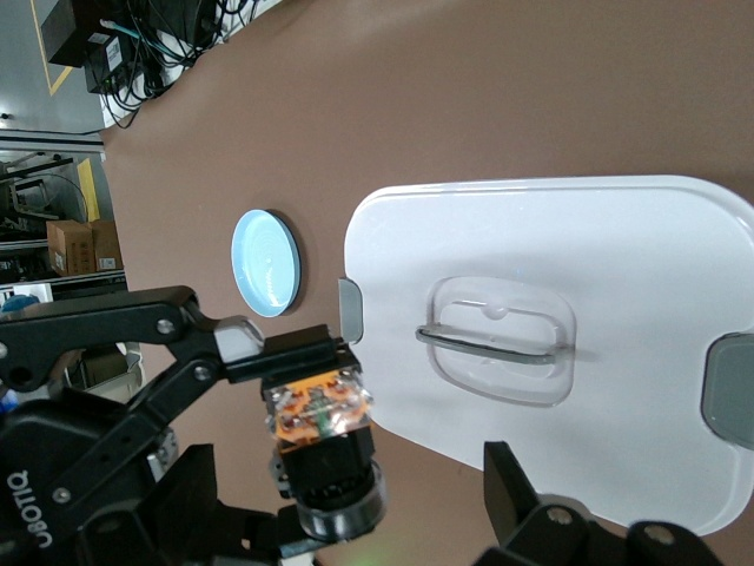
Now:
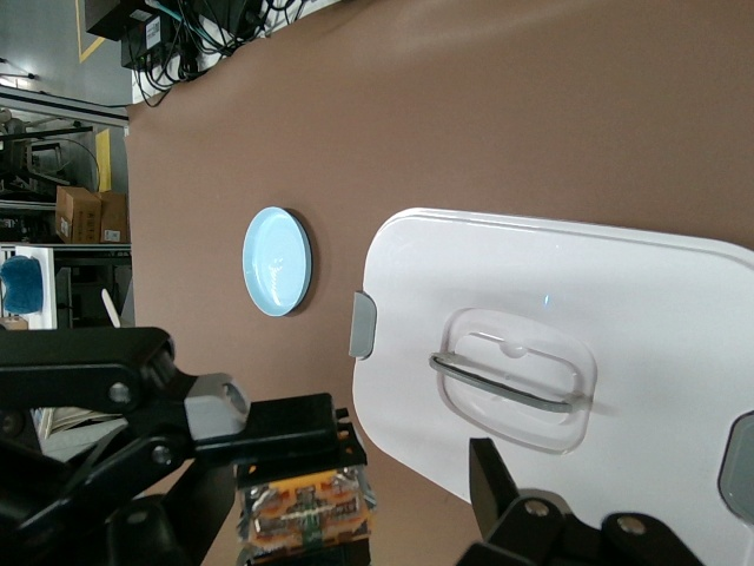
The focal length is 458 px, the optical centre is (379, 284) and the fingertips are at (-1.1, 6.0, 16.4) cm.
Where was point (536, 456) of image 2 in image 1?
[530, 412]
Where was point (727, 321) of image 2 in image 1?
[691, 252]
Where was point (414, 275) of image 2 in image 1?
[391, 253]
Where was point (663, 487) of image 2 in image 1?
[651, 423]
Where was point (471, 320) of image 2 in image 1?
[452, 289]
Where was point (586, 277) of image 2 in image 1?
[553, 231]
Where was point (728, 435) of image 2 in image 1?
[705, 362]
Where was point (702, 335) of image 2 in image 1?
[670, 269]
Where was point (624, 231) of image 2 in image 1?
[585, 180]
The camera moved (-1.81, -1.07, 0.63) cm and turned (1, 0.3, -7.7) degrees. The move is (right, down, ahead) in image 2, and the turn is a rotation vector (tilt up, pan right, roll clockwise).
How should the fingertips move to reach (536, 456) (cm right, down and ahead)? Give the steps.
In image 1: (530, 412)
Lens distortion: small
Without the rotation = (530, 412) rotated by (-1, -0.3, 7.7) degrees = (509, 439)
Parallax in x = 509 - 536 = -27 px
Pixels from centre = 509 - 379 = 130 px
Depth = (focal length * move right - pixels from centre * move ahead) / parallax = (458 * (-1.81) - 130 * 0.63) / (-27) = (-828.98 - 81.9) / (-27) = -910.88 / (-27) = 33.7 cm
Right of the camera ≈ 11.7 cm
Down from the camera ≈ 12.8 cm
From the fingertips = (right, down, depth) - fingertips = (11.7, 12.8, 33.7) - (-1.1, 6.0, 16.4) = (12.8, 6.8, 17.3) cm
If I closed now, would that point be between the fingertips? no
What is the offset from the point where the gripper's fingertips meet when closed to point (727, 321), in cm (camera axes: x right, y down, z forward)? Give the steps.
In image 1: (691, 252)
Lens distortion: small
Without the rotation = (691, 252) rotated by (-1, -0.3, 7.7) degrees = (688, 302)
Parallax in x = 688 - 727 = -39 px
Pixels from centre = 688 - 379 = 309 px
Depth = (focal length * move right - pixels from centre * move ahead) / parallax = (458 * (-1.81) - 309 * 0.63) / (-39) = (-828.98 - 194.67) / (-39) = -1023.65 / (-39) = 26.2 cm
Right of the camera ≈ 20.2 cm
Down from the camera ≈ 2.1 cm
From the fingertips = (right, down, depth) - fingertips = (20.2, 2.1, 26.2) - (-1.1, 6.0, 16.4) = (21.3, -3.9, 9.8) cm
If I closed now, would that point be between the fingertips? no
